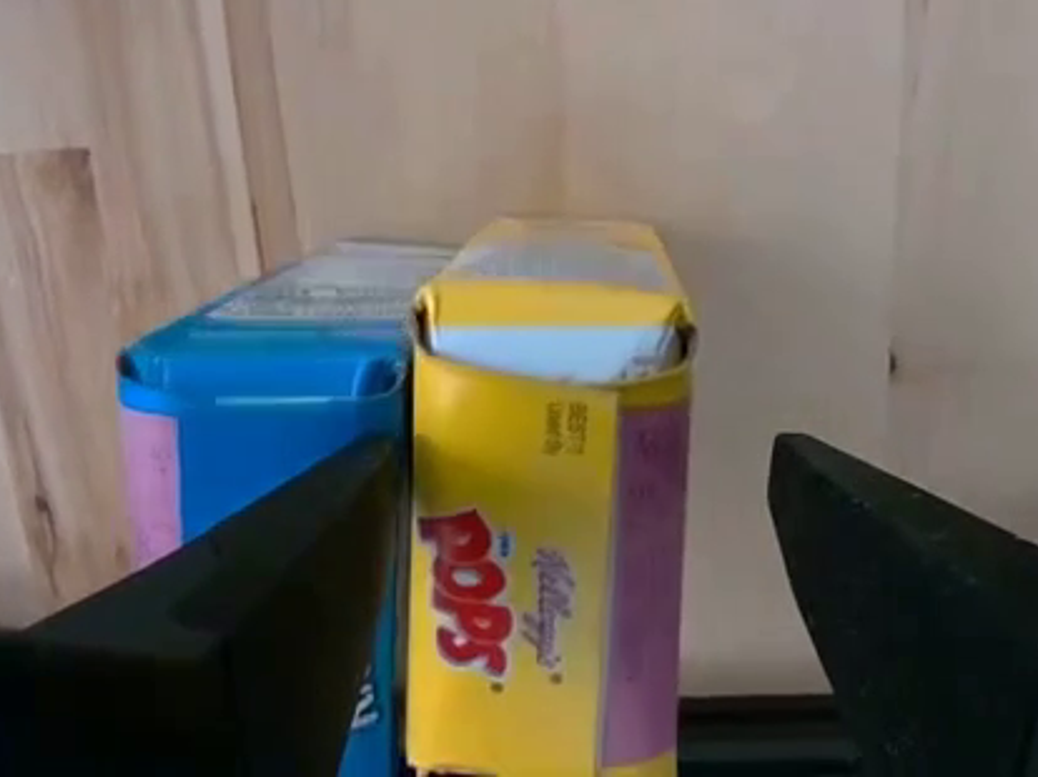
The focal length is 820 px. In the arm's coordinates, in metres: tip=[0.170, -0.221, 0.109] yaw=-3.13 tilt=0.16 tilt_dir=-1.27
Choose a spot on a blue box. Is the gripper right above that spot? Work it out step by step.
Blue box: at (256, 377)
Where the gripper would land: (596, 473)
Offset right in the image ≈ -0.047 m
Offset up in the image ≈ 0.013 m
Image right, in the arm's axes = (cos(yaw), sin(yaw)) = (cos(-3.13), sin(-3.13)) = (-1.000, -0.012)
Image up, in the arm's axes = (-sin(yaw), cos(yaw)) = (0.012, -1.000)
Move = offset right × image right + offset up × image up = -0.047 × (-1.000, -0.012) + 0.013 × (0.012, -1.000) = (0.047, -0.012) m
New position = tip + move = (0.170, -0.221) + (0.047, -0.012) = (0.217, -0.233) m
Length of the move = √(0.047² + (-0.012)²) = 0.049 m
Lined up (within 0.02 m)? 0.049 ≥ 0.02, so no
